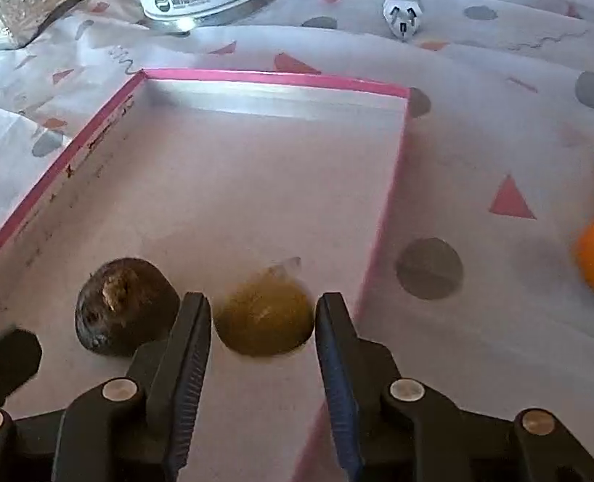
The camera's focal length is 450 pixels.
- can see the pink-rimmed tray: Yep.
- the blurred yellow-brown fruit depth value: 4.4 inches.
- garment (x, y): Garment not found.
